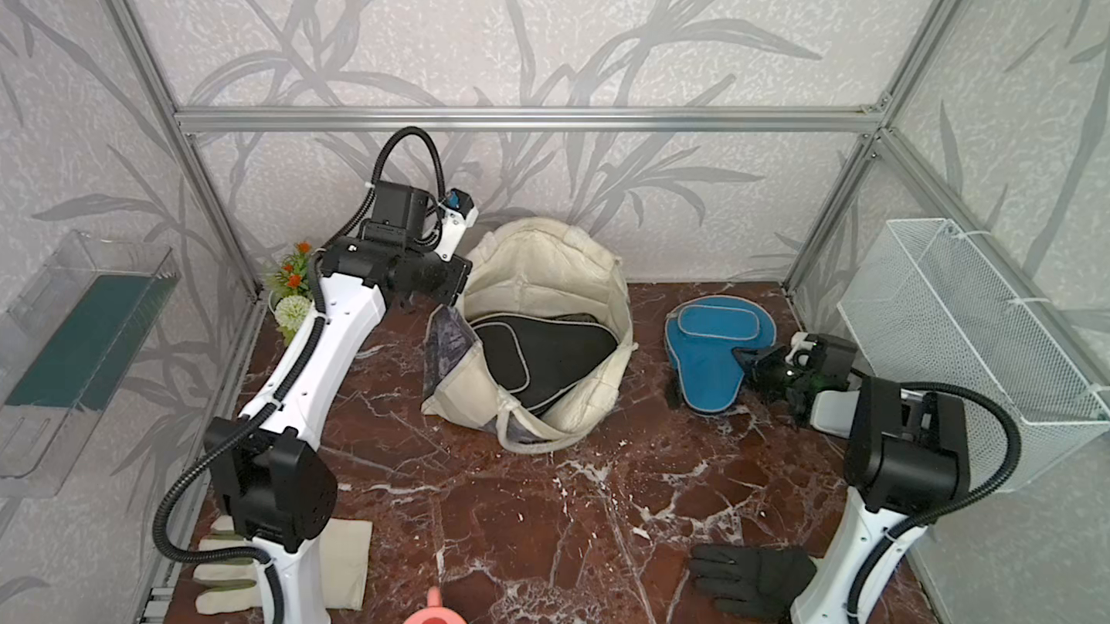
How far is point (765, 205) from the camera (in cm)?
113.4
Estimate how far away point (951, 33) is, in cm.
84.0
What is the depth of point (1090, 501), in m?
0.653
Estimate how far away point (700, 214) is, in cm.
114.7
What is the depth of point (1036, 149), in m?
0.720
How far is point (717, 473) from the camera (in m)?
0.958
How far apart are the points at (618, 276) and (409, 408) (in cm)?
44.6
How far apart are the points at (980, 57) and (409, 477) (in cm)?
105.2
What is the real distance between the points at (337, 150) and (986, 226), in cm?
101.7
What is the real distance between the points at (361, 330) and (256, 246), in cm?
72.5
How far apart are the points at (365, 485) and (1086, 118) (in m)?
1.073
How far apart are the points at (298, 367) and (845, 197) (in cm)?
104.0
